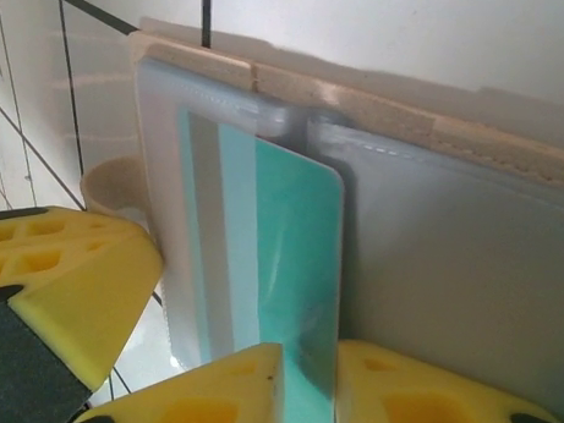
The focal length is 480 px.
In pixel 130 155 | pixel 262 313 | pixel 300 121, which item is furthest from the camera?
pixel 130 155

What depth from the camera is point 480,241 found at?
7.0cm

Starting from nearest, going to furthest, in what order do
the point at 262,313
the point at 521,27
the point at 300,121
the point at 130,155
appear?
the point at 521,27, the point at 300,121, the point at 262,313, the point at 130,155

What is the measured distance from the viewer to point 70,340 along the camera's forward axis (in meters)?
0.12

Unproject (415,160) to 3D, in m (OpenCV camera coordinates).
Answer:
(0.020, -0.008, 0.073)

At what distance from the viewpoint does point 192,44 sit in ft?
0.38

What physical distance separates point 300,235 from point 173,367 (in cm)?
13.4

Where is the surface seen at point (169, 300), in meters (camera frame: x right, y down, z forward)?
(-0.036, 0.028, 0.158)

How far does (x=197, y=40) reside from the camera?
11.6cm

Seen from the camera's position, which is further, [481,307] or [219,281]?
[219,281]

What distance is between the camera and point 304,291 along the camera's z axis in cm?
9.5

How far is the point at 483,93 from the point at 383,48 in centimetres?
1.8

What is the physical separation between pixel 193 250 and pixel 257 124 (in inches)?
2.01

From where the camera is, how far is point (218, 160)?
10.6cm

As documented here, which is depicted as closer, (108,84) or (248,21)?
(248,21)

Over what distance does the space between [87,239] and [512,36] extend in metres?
0.12

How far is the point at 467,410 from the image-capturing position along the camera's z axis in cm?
6.6

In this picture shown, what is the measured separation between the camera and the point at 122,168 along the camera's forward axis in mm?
162

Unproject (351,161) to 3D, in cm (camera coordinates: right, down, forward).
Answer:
(1.2, -0.8, 8.0)

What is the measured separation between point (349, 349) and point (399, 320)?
1.0 cm

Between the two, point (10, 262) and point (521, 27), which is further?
point (10, 262)

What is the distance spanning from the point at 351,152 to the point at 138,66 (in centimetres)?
7.3

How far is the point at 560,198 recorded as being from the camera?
0.197 feet
